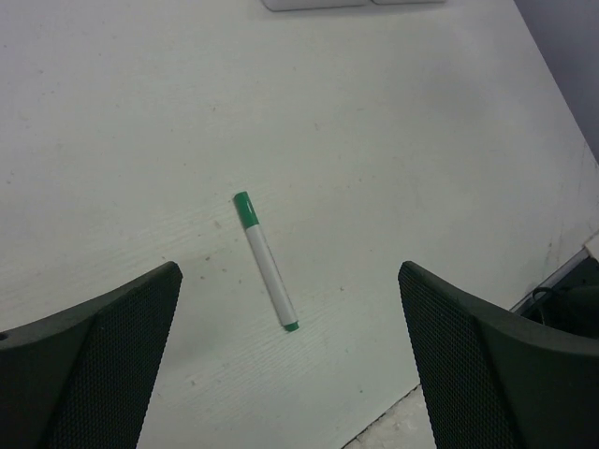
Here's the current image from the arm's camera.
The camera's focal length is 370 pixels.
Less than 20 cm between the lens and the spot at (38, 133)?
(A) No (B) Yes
(A)
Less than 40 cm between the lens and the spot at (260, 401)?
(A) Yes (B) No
(A)
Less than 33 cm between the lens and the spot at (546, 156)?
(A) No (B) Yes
(A)
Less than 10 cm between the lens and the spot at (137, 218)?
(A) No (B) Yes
(A)
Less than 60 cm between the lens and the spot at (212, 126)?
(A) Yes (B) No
(A)
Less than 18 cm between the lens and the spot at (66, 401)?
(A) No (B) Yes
(B)
